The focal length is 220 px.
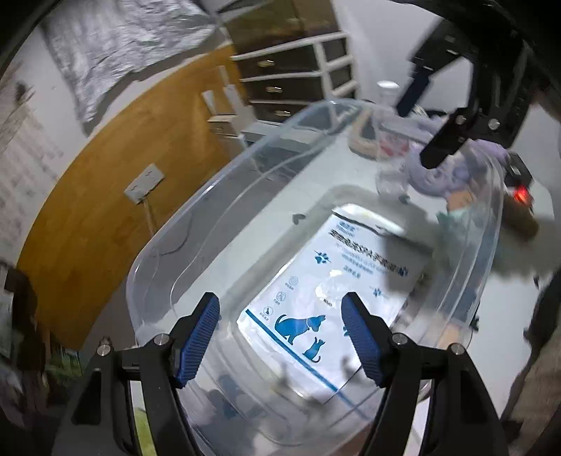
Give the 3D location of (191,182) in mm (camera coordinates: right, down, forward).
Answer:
(-398, -267, 904)

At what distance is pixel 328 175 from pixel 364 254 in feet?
0.740

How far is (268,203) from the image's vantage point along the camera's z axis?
1.579 feet

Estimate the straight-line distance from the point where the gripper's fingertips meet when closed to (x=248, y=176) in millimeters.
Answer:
169

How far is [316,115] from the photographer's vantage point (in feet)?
0.871

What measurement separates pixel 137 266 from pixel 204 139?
815 mm

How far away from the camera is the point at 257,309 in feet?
1.116

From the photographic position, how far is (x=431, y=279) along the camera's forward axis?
11.19 inches

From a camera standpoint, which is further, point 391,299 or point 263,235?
point 263,235

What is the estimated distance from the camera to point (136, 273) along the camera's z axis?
0.647 ft

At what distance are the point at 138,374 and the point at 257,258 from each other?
1.163 feet

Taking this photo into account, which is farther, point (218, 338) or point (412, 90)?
point (218, 338)

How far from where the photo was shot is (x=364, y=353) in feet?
0.251

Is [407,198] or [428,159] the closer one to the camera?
[428,159]

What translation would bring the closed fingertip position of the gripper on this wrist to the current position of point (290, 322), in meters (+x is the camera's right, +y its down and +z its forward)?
(0.019, 0.090, 0.183)

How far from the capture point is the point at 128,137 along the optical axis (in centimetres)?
60.9

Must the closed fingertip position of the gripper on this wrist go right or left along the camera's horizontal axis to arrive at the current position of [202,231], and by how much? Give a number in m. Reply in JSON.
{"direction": "left", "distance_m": 0.090}

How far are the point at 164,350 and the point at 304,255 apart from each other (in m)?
0.309

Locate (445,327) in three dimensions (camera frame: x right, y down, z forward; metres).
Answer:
(0.244, 0.127, 0.227)

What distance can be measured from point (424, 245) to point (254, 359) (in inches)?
13.57

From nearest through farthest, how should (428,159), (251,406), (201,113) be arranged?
(428,159), (251,406), (201,113)

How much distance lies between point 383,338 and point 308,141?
27.6 centimetres

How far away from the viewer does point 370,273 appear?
0.309 metres

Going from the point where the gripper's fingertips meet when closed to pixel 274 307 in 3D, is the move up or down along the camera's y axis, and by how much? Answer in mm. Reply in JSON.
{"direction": "down", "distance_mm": 71}

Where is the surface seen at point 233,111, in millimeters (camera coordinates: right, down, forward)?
(-170, -485, 689)

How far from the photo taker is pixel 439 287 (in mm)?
271

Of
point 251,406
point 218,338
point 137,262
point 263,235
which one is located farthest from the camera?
point 263,235
